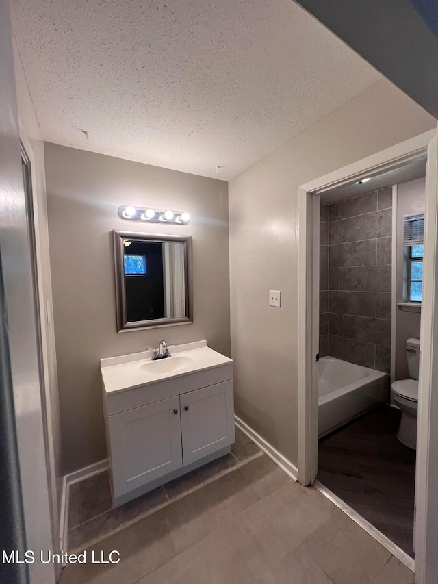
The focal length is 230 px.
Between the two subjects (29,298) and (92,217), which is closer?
(29,298)

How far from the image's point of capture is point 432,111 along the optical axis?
0.75 metres

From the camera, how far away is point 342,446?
1991mm

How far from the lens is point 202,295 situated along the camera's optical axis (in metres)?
2.17

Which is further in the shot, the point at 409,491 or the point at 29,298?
the point at 409,491

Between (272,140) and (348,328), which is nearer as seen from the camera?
(272,140)

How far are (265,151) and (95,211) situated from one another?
132cm

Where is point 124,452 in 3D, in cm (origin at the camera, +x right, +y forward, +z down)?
(-58, 143, 99)

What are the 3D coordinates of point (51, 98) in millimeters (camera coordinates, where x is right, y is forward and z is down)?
(-834, 1156, -965)

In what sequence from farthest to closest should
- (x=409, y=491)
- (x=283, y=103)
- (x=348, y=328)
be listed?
1. (x=348, y=328)
2. (x=409, y=491)
3. (x=283, y=103)

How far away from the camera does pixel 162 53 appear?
0.95 meters

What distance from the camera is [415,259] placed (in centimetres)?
237

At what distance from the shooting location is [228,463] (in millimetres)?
1817

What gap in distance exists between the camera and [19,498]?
0.90 feet

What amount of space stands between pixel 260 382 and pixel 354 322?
162 cm

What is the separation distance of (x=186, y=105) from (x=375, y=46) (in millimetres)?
972

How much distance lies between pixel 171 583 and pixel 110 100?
2392 millimetres

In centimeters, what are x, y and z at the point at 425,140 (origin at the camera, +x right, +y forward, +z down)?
(87, 98, -64)

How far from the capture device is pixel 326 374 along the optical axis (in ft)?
9.64

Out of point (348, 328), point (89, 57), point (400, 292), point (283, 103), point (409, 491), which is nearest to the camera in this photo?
point (89, 57)

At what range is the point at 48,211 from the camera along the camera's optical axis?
5.08ft

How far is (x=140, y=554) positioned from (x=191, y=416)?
2.27 feet

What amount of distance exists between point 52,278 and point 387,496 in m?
2.63
